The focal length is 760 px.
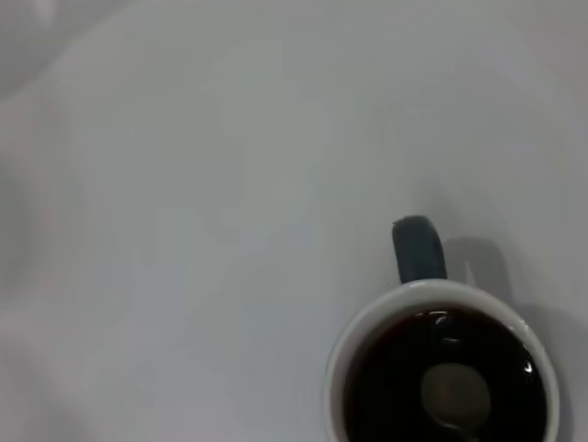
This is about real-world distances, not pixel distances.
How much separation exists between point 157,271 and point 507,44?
218mm

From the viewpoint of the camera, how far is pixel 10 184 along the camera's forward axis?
451 mm

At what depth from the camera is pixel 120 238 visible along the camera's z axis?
1.373 ft

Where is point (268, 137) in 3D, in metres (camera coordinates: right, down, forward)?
(-0.014, -0.045, 0.414)

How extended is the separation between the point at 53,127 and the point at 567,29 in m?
0.292

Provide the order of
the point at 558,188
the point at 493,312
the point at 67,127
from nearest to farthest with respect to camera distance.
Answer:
the point at 493,312, the point at 558,188, the point at 67,127

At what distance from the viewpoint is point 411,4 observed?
16.45 inches

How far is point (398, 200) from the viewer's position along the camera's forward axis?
0.382 m

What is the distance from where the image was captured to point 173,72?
0.446 metres

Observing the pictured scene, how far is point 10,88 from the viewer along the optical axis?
1.561 ft

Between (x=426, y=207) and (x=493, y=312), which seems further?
(x=426, y=207)

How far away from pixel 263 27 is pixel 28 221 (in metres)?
0.172

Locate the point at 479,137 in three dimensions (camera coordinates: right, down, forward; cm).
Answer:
(9.4, -4.2, 38.1)

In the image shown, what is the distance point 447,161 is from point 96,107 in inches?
8.18

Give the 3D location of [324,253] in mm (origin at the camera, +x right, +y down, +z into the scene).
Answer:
(15, 17, 383)

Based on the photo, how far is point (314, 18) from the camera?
43.3 centimetres

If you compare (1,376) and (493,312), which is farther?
(1,376)

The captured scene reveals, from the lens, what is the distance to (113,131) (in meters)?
0.444

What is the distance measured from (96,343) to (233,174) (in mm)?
112

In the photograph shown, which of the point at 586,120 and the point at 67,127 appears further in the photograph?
the point at 67,127

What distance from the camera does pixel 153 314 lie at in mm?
398

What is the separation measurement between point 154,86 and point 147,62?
0.059 feet

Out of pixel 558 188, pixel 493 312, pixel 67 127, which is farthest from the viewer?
pixel 67 127
